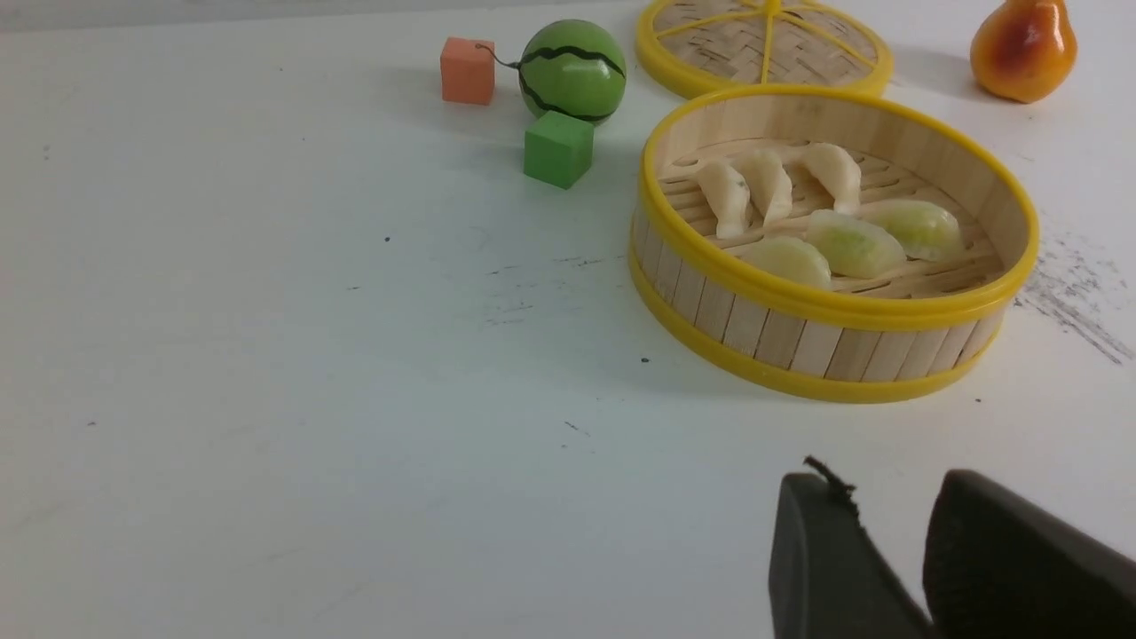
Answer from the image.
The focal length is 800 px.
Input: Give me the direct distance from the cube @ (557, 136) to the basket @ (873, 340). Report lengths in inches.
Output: Approx. 9.7 in
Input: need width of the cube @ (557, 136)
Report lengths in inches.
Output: Approx. 1.9 in
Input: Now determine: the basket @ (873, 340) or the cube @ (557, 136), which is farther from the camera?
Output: The cube
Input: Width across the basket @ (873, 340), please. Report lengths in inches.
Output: Approx. 7.9 in
